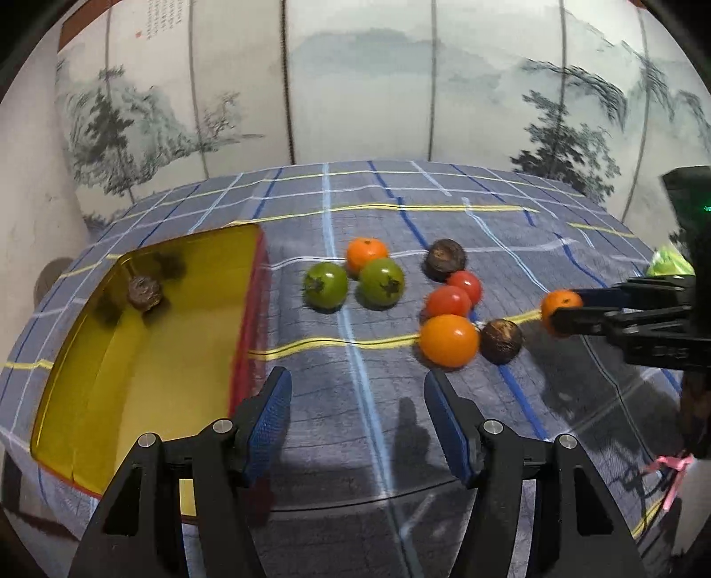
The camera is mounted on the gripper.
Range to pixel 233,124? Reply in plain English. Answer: Approximately 0.820 meters.
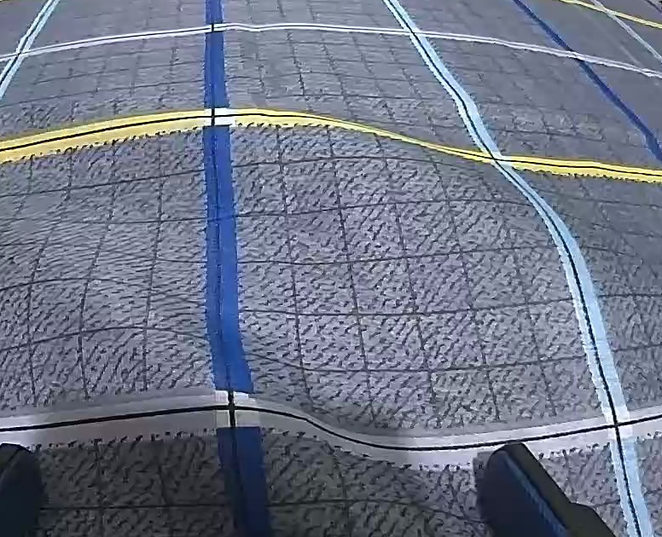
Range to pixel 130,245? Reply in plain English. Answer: Approximately 0.140 meters.
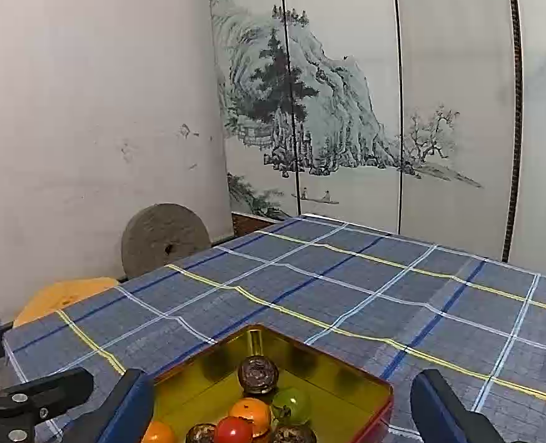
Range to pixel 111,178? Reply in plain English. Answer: Approximately 1.657 meters.
